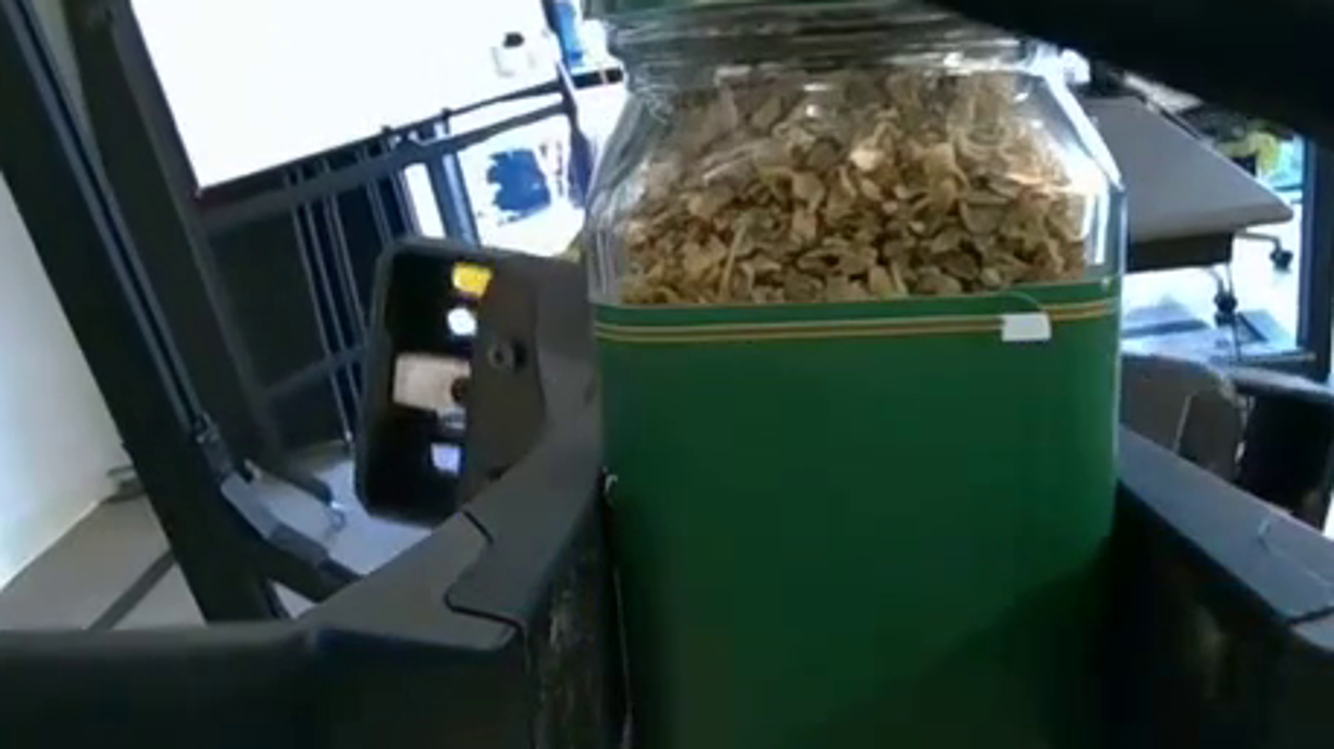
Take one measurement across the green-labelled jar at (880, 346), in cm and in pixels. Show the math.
True size ≈ 4.2 cm
Endpoints: (598, 346), (1117, 346)
Apparent size = 1117 - 598 = 519 px
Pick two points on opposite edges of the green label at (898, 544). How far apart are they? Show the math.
True size ≈ 4.0 cm
Endpoints: (619, 559), (1104, 534)
Apparent size = √((1104 - 619)² + (559 - 534)²) = 486 px
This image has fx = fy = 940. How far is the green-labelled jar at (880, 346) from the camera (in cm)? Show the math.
Distance from the camera = focal length × true size / apparent size = 940 × 4.2 / 519 = 7.6 cm
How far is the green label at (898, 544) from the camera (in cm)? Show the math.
Distance from the camera = focal length × true size / apparent size = 940 × 4.0 / 486 = 7.7 cm
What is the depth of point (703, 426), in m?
0.074
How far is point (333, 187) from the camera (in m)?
2.816
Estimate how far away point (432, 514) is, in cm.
20.0
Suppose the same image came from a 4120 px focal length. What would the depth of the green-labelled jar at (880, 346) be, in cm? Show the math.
Distance from the camera = focal length × true size / apparent size = 4120 × 4.2 / 519 = 33.3 cm
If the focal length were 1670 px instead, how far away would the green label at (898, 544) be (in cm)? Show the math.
Distance from the camera = focal length × true size / apparent size = 1670 × 4.0 / 486 = 13.7 cm
